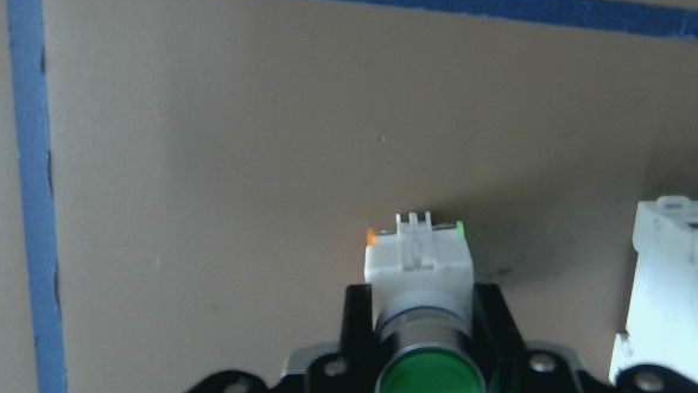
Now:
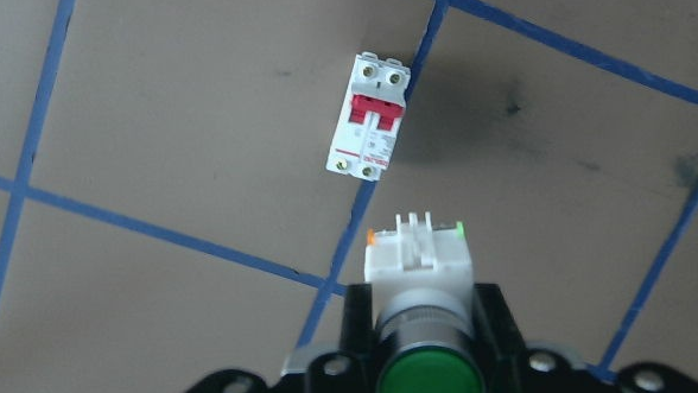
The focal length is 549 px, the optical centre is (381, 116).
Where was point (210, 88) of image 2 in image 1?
hidden
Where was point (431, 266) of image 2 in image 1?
moved
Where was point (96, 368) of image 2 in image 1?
out of view
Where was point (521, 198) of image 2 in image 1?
out of view
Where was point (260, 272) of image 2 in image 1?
out of view
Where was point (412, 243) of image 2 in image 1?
moved
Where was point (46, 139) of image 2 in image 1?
out of view
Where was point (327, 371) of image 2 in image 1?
on the gripper
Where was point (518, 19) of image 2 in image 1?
out of view
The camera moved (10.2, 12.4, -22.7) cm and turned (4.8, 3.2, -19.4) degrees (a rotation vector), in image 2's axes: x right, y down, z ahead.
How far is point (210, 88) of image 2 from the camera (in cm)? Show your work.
Match in image 1: hidden, so can't triangulate
Estimated depth ~ 41.4 cm
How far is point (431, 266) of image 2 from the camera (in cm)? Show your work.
Match in image 1: it moved, so can't triangulate
Estimated depth ~ 15.7 cm
